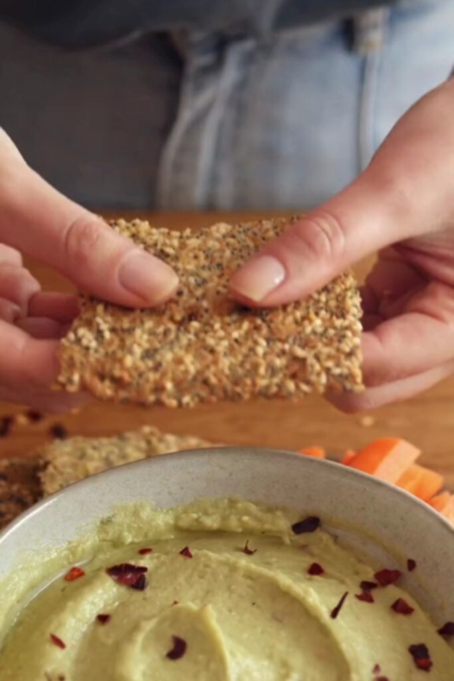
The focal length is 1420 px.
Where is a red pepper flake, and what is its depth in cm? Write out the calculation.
Pixel: (129, 574)
Edge pixels: (107, 569), (145, 579)
Size in the image = √((145 - 107)² + (579 - 569)²) = 39 px
Real size ≈ 1.1 cm
Distance from the camera = focal length × real size / size in the image = 1420 × 1.1 / 39 = 40.1 cm
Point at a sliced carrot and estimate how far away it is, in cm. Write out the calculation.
Pixel: (386, 458)
Edge pixels: (347, 463), (420, 453)
Size in the image = √((420 - 347)² + (463 - 453)²) = 74 px
Real size ≈ 2.3 cm
Distance from the camera = focal length × real size / size in the image = 1420 × 2.3 / 74 = 44.1 cm
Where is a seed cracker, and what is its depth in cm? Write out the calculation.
Pixel: (214, 330)
Edge pixels: (62, 340), (359, 326)
Size in the image = √((359 - 62)² + (340 - 326)²) = 297 px
Real size ≈ 7.9 cm
Distance from the camera = focal length × real size / size in the image = 1420 × 7.9 / 297 = 37.8 cm
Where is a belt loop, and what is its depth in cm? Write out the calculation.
Pixel: (370, 30)
Edge pixels: (360, 54), (380, 7)
Size in the image = √((380 - 360)² + (54 - 7)²) = 51 px
Real size ≈ 2.0 cm
Distance from the camera = focal length × real size / size in the image = 1420 × 2.0 / 51 = 55.7 cm
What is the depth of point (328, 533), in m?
0.391
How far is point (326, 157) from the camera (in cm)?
58.8
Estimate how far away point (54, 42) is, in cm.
55.7
